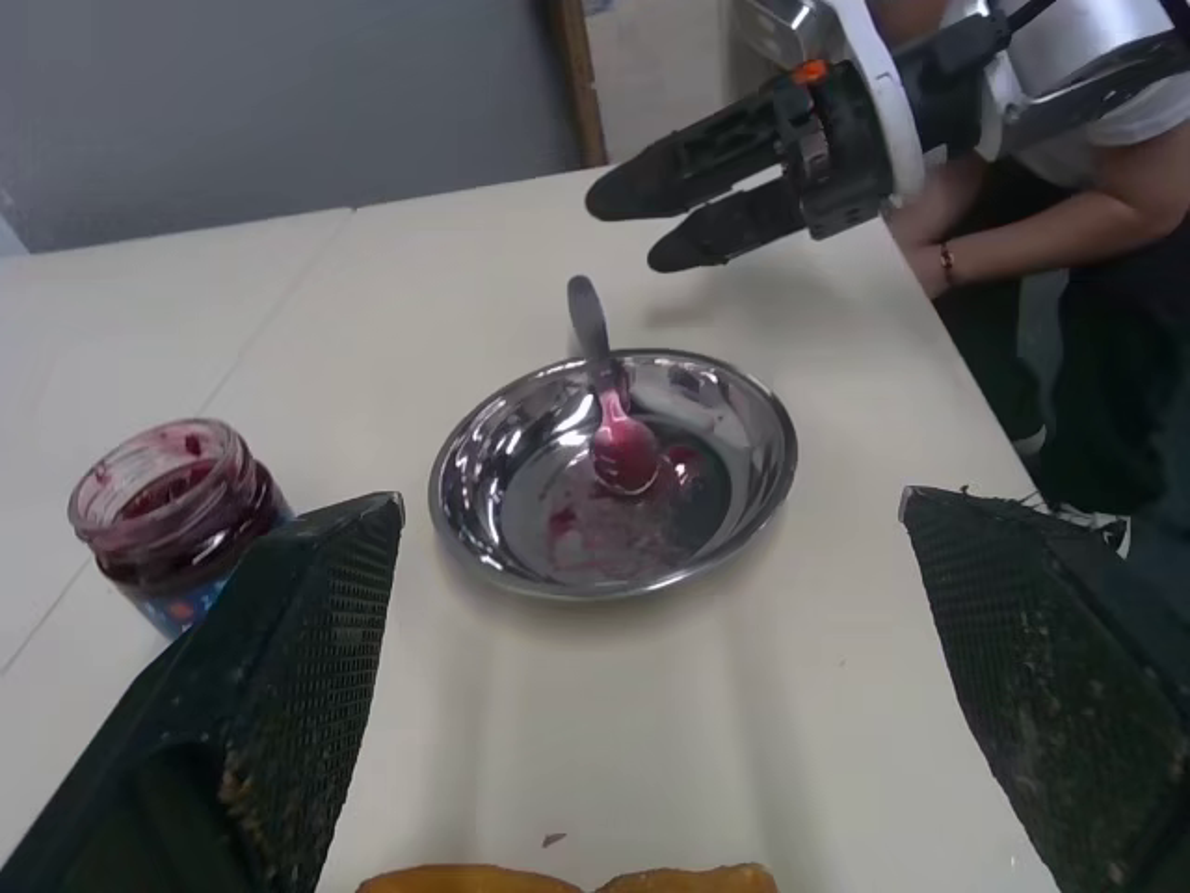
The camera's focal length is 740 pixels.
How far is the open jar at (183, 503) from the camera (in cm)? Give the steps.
Real size ≈ 5.6 cm
Edges: (108, 579), (244, 444)
Size in the image = √((244 - 108)² + (579 - 444)²) = 192 px
Distance = focal length × real size / size in the image = 740 × 5.6 / 192 = 21.6 cm
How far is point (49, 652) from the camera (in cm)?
29.0
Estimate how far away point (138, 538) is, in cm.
21.3
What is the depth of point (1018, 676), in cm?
7.6
